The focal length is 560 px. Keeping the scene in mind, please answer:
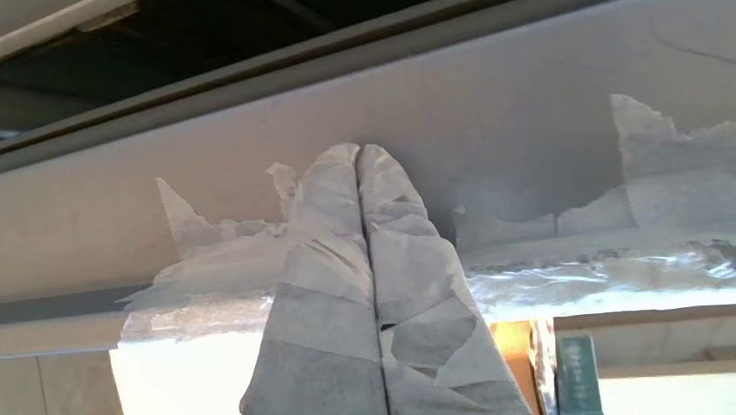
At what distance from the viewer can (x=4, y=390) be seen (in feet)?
3.503

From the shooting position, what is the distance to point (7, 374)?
1076 millimetres

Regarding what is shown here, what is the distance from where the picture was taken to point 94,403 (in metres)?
1.255

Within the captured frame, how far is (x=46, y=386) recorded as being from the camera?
3.795ft
